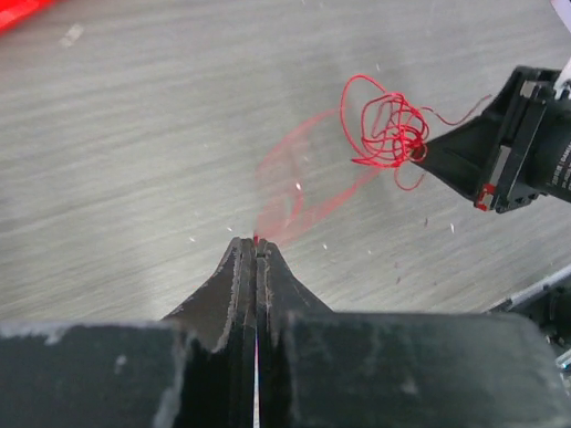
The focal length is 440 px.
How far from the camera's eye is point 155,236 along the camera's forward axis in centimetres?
35.4

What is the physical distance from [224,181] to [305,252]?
0.328ft

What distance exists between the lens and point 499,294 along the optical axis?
492mm

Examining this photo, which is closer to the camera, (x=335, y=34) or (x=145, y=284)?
(x=145, y=284)

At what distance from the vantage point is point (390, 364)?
0.03m

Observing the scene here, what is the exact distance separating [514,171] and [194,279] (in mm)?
252

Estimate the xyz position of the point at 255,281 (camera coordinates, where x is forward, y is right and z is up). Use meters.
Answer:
(0.105, -0.007, -0.016)

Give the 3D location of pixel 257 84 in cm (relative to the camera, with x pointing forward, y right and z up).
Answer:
(41.3, -2.7, 12.5)

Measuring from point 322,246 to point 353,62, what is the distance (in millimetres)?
202

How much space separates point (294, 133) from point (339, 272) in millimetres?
140

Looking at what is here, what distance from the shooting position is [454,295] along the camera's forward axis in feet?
1.53

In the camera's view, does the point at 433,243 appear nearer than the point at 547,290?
Yes

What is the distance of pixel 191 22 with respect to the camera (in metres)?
0.40

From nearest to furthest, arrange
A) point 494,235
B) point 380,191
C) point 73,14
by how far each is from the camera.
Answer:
1. point 73,14
2. point 380,191
3. point 494,235

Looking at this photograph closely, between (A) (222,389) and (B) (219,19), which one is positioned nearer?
(A) (222,389)

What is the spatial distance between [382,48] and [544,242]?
0.30 metres

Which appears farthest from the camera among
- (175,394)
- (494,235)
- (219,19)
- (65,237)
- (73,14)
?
(494,235)

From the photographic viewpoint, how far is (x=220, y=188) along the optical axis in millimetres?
383

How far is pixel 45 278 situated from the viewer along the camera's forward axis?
12.50 inches

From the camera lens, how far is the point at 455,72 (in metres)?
0.52

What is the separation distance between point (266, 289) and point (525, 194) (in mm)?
281

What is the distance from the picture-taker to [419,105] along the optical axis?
0.49 metres

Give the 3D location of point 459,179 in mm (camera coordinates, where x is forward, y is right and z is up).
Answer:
(350, 138, 27)
